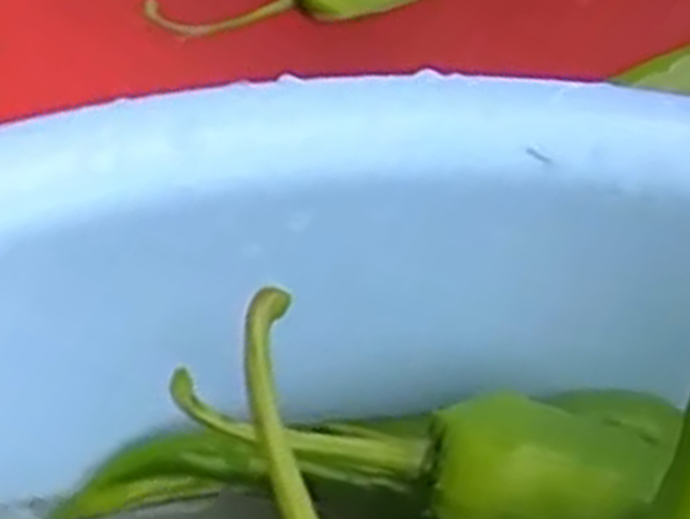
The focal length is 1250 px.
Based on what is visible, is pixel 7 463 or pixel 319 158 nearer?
pixel 319 158

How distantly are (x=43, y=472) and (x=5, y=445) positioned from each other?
0.042 ft

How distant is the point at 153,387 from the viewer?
0.302 metres

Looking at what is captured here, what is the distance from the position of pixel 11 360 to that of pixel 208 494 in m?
0.061

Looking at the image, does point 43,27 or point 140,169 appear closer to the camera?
point 140,169

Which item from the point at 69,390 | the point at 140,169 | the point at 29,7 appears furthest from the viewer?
the point at 29,7

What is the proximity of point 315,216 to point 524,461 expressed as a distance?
70mm

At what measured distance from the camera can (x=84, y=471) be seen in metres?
0.312

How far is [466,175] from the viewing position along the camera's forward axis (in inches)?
10.68

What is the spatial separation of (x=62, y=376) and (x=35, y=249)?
0.126ft

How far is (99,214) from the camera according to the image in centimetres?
26.8

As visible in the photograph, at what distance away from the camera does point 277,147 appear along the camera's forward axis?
26.8 cm

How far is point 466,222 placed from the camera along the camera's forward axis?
0.275 metres

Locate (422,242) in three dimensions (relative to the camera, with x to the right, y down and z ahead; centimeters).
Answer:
(1.7, -0.4, 27.8)

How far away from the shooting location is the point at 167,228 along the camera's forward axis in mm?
273

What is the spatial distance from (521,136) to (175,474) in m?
0.120

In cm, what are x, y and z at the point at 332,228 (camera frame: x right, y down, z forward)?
(-0.3, -0.7, 27.7)

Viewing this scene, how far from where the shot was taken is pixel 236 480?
0.309 meters

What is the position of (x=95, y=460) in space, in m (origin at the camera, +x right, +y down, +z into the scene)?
(-0.060, 0.048, 0.311)

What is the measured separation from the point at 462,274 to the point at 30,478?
11.6 centimetres

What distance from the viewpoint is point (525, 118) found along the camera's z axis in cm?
27.3

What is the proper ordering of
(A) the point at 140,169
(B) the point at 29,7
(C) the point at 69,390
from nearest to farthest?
(A) the point at 140,169
(C) the point at 69,390
(B) the point at 29,7

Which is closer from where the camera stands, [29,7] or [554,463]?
[554,463]
